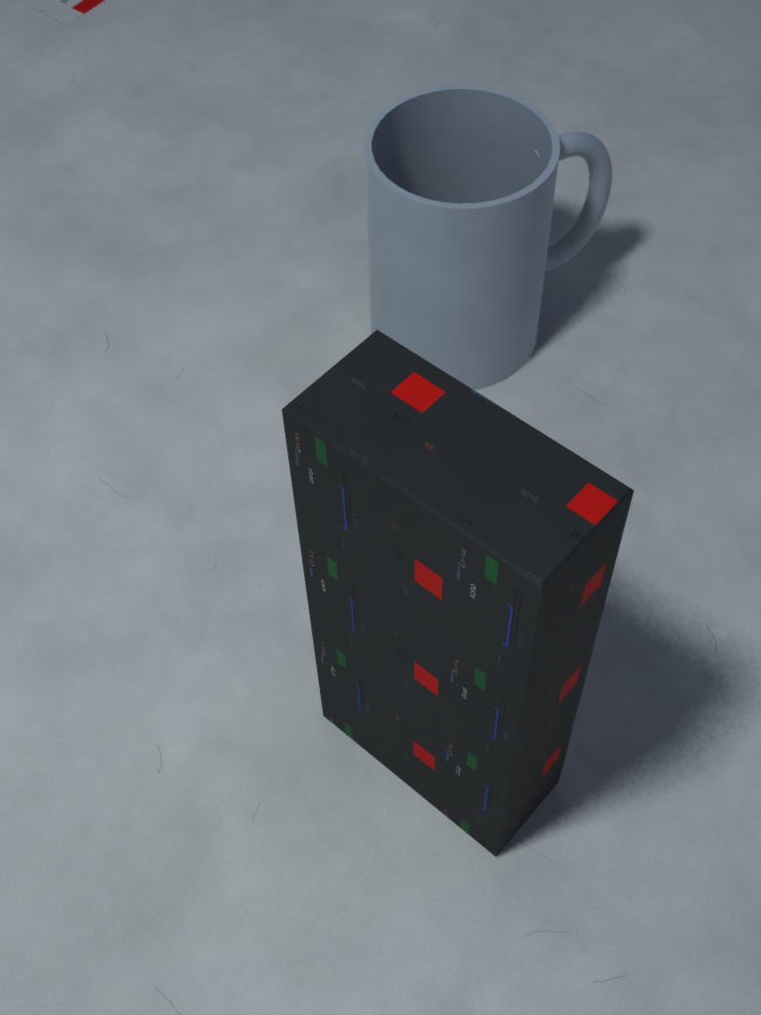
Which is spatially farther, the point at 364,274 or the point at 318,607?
the point at 364,274

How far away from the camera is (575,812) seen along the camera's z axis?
0.41 meters

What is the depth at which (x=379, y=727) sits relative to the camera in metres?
0.40

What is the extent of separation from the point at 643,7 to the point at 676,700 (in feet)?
1.49

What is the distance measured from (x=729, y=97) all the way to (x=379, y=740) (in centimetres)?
43.3

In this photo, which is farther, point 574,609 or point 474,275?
point 474,275

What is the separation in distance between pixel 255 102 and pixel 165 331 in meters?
0.18

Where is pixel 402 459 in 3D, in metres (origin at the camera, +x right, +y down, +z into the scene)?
(0.005, -0.012, 0.284)

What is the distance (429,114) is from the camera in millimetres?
495

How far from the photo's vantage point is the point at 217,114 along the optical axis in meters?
0.65

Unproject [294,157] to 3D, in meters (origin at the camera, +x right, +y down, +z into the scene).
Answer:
(-0.045, -0.186, 0.627)

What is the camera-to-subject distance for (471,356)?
1.675ft

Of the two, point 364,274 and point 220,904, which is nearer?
point 220,904

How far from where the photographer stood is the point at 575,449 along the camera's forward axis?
0.51 m

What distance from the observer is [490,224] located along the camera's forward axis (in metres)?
0.45

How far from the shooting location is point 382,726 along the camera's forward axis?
39.8 cm

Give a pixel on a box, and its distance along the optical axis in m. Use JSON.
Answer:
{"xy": [449, 580], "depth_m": 0.292}

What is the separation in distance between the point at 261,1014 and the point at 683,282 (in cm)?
37.6
